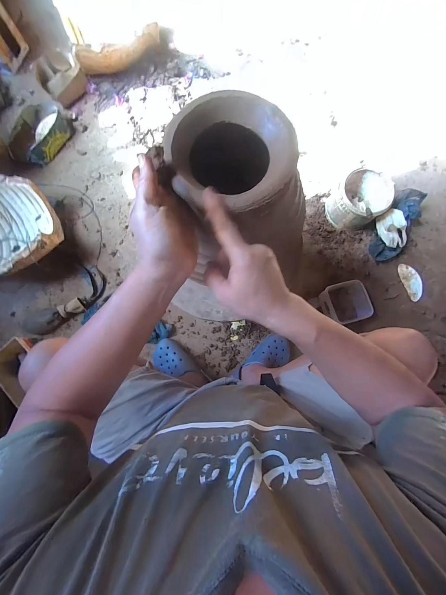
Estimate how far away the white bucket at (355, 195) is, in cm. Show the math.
Edge pixels: (326, 200), (393, 200)
Real span ≈ 24.4 cm
Apparent span = 393 − 326 = 67 px
Focal length ≈ 240 px
Depth = focal length × real span / apparent span = 240 × 24.4 / 67 = 87.4 cm
